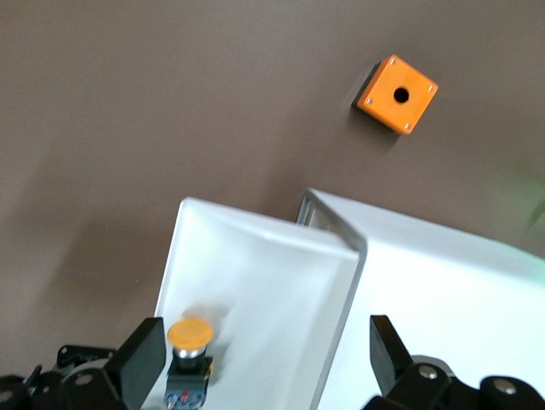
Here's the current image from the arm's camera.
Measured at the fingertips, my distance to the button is 167 millimetres.
